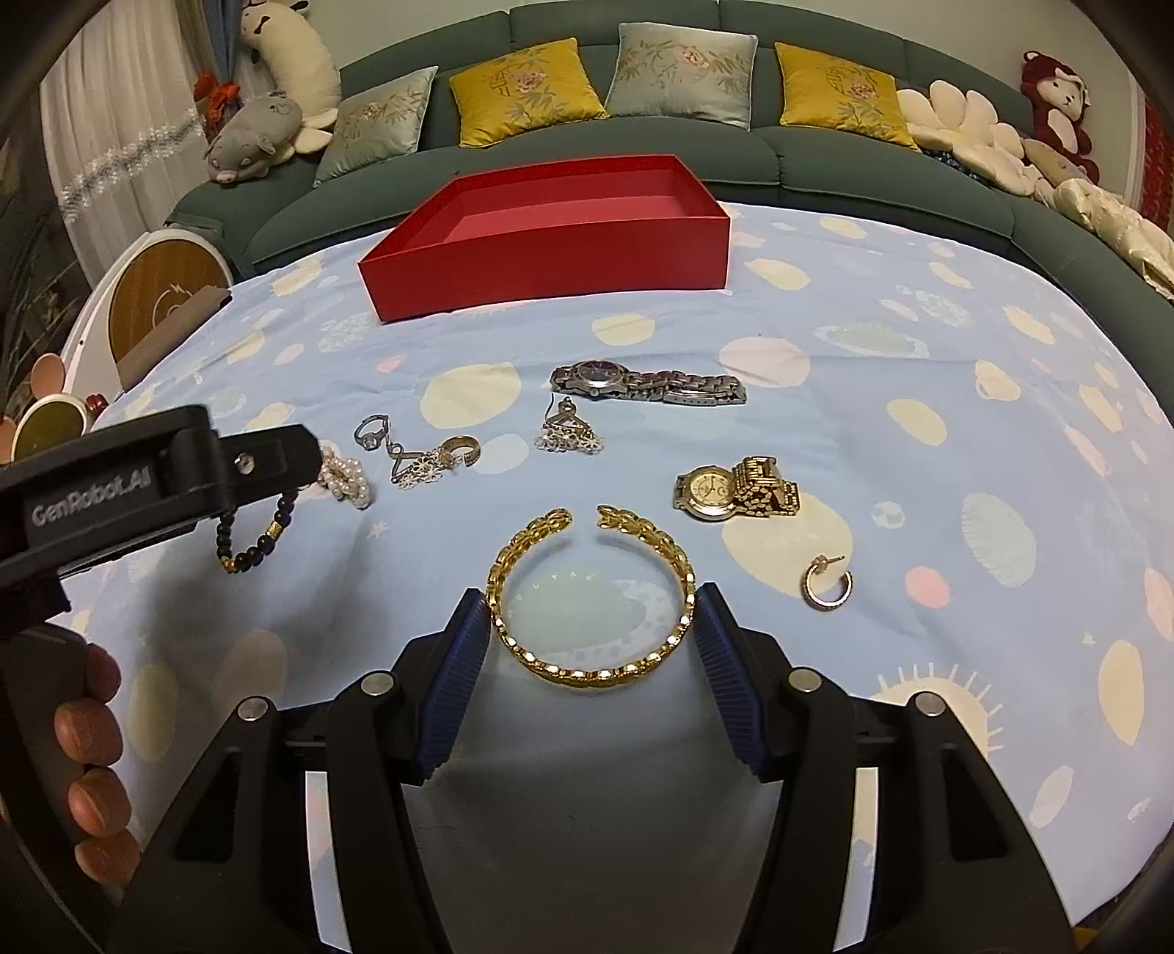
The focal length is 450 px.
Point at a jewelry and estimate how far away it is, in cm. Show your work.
Location: (593, 379)
Opposite edges: (551, 375), (745, 390)
Size in the image = √((745 − 551)² + (390 − 375)²) = 195 px
Physical size ≈ 9.2 cm
Depth = focal length × physical size ÷ size in the image = 450 × 9.2 ÷ 195 = 21.2 cm
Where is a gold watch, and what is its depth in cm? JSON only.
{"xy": [711, 492], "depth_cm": 16.0}
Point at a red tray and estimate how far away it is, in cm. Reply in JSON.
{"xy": [617, 223], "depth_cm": 23.3}
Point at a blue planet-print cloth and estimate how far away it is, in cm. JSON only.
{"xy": [968, 442], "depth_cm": 16.2}
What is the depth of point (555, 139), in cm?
84.3
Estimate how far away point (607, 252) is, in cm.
24.9
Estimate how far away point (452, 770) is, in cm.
10.9
